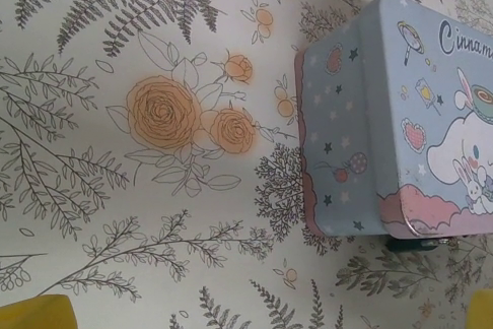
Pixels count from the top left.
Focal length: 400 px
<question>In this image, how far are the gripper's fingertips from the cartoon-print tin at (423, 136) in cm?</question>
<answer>14.2 centimetres.</answer>
